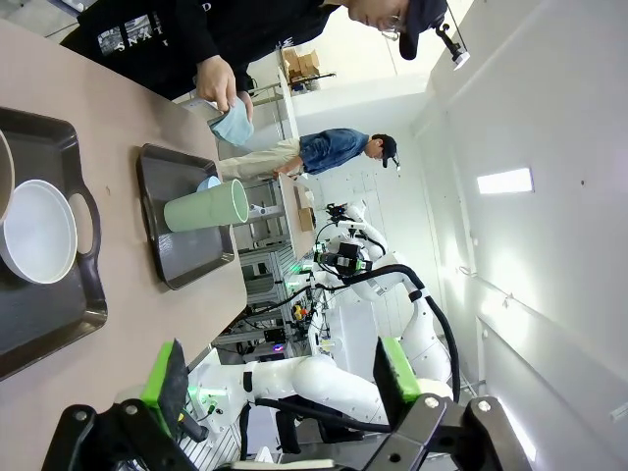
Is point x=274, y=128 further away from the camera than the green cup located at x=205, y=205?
yes
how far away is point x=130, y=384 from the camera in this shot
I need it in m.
0.481 metres
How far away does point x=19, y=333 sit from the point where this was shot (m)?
0.296 metres
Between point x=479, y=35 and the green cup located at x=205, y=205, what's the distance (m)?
3.121 metres
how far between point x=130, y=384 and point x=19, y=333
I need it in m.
0.226 metres
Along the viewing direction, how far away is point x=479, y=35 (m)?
2.545 metres
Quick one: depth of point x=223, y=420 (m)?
0.938 metres
